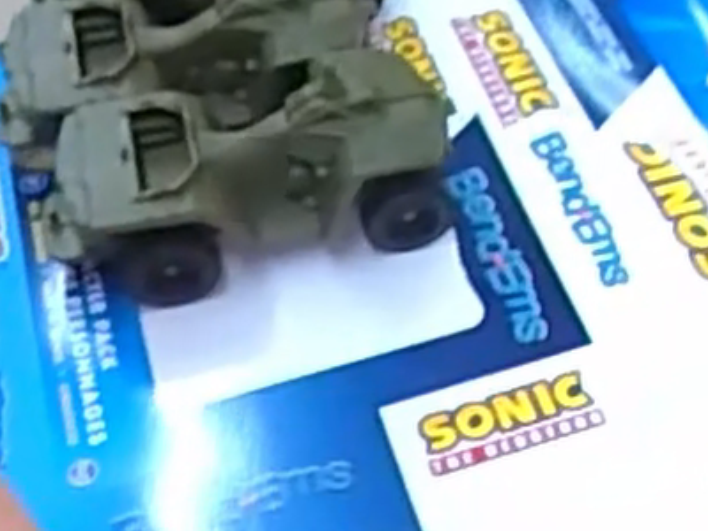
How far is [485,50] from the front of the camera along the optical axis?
0.689 m

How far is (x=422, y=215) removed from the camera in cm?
60.1

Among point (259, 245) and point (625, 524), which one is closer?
point (625, 524)

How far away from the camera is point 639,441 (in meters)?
0.539

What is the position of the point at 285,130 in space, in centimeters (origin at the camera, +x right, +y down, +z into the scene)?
(-3.1, -6.2, 57.5)

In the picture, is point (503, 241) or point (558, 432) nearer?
point (558, 432)

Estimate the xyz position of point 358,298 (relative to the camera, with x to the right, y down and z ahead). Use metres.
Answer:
(0.002, 0.016, 0.612)

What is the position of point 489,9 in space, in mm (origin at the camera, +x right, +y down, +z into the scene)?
(79, -149, 721)

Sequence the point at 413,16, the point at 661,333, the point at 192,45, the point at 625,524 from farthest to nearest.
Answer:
the point at 413,16, the point at 192,45, the point at 661,333, the point at 625,524

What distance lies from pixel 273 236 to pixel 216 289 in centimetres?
3.7

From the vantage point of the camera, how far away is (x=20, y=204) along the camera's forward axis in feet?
2.126

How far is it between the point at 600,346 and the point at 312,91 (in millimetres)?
175

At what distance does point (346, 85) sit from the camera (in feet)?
1.858

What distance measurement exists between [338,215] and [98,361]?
13.1 cm

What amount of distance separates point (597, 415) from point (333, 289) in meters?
0.142

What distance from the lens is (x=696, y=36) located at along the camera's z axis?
685mm

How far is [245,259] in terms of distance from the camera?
0.616 m

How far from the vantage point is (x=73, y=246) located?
0.589 m

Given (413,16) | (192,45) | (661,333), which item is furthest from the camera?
(413,16)

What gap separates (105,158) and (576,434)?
245 mm

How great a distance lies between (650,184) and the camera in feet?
2.066

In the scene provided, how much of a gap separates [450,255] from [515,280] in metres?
0.034

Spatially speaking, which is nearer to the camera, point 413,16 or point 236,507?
point 236,507
